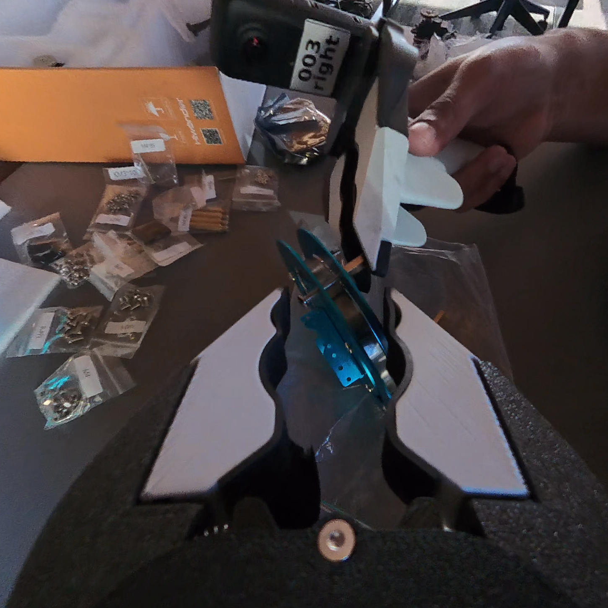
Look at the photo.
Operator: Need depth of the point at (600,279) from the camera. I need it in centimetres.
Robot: Somewhere near 25.4 centimetres.
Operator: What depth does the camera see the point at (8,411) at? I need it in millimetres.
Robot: About 253 millimetres from the camera.
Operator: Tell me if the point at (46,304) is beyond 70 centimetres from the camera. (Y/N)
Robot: N
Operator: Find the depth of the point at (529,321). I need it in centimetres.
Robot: Estimated at 24.1 centimetres.
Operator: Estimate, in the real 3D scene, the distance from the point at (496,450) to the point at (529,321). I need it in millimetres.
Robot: Roughly 226 millimetres in a straight line.
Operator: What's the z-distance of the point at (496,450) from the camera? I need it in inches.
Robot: Depth: 2.5 inches.
